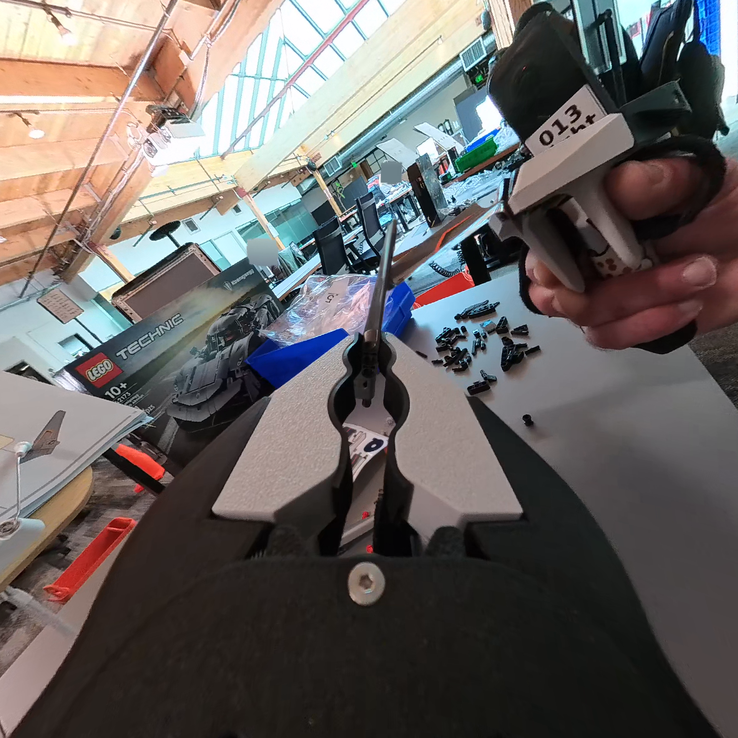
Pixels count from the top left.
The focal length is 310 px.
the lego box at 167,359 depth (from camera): 52 centimetres
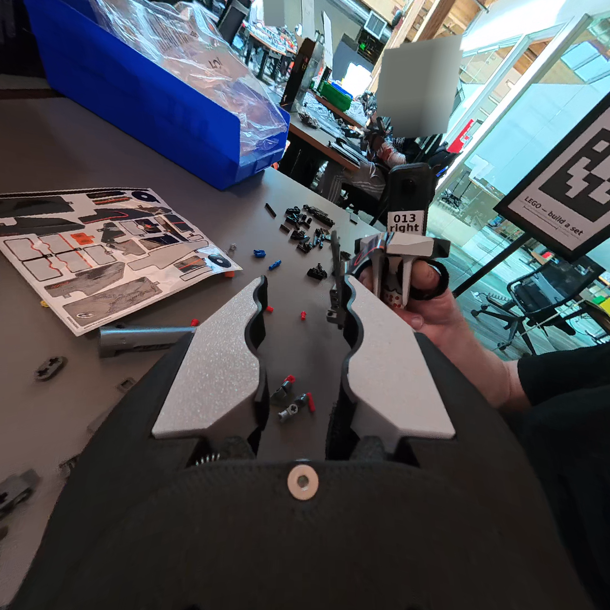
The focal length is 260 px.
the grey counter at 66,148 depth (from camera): 28 centimetres
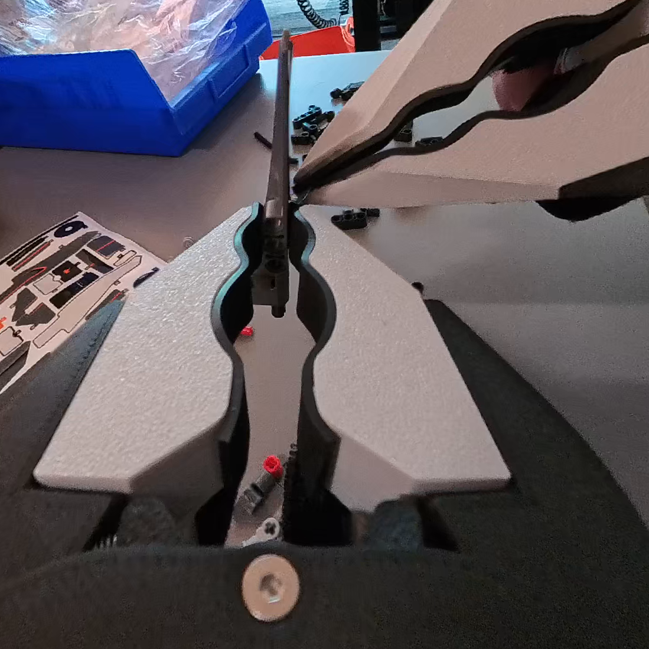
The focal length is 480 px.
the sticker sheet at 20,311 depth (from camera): 29 centimetres
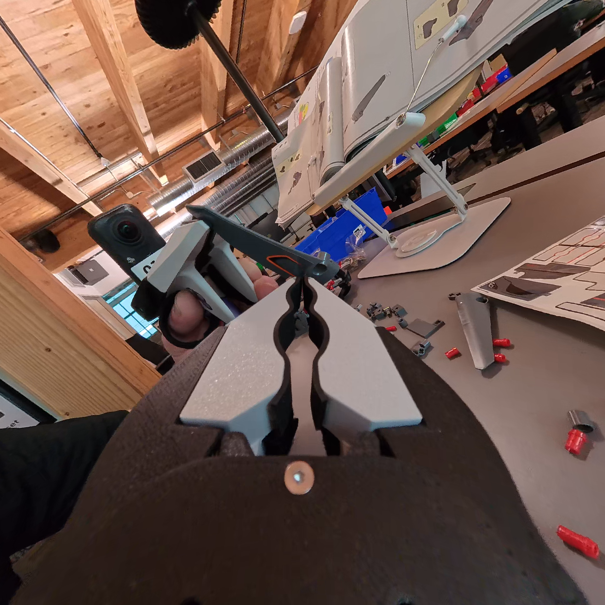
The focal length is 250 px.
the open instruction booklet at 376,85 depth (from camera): 33 centimetres
